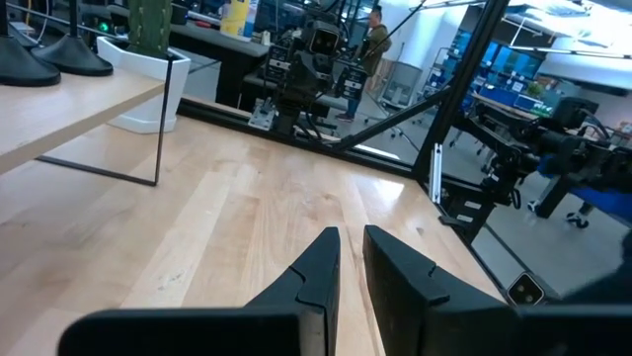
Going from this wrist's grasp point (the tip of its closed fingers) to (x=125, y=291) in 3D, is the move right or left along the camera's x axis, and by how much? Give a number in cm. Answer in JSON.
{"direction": "left", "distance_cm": 18.3}

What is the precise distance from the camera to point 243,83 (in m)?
1.057

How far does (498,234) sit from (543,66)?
9.007 ft

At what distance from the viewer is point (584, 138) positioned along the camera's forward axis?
0.638m

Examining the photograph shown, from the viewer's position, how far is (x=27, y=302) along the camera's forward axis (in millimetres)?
250

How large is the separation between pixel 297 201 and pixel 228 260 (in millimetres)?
196

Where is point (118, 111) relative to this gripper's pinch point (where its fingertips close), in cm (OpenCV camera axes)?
(-18.9, -8.2, 17.5)

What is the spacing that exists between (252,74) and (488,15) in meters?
0.706

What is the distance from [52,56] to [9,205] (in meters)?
0.163

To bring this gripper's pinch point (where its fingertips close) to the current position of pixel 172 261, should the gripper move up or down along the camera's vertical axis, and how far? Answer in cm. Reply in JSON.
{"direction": "down", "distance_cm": 6.4}

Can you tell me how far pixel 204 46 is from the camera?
1025mm

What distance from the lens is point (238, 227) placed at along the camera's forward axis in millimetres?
418

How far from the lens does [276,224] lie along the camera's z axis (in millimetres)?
453

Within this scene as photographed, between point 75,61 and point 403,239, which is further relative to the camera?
point 403,239

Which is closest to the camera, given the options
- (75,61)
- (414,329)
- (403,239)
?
(414,329)

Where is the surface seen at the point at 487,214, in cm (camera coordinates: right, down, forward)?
(45.9, 8.8, 86.5)

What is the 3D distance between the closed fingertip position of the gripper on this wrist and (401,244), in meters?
0.025

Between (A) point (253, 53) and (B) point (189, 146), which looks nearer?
(B) point (189, 146)

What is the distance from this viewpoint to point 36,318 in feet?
0.791

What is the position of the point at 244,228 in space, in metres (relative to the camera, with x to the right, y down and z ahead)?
(-0.097, 0.062, 0.420)

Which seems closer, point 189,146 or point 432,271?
point 432,271

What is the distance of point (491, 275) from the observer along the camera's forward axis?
50.1cm

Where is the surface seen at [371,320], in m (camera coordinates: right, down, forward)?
(0.058, 0.150, 0.343)

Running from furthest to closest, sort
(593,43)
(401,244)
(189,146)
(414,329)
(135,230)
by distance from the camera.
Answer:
(593,43)
(189,146)
(135,230)
(401,244)
(414,329)

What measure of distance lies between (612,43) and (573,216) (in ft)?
7.327

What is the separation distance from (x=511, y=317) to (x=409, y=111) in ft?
2.497

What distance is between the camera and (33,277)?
26.9 cm
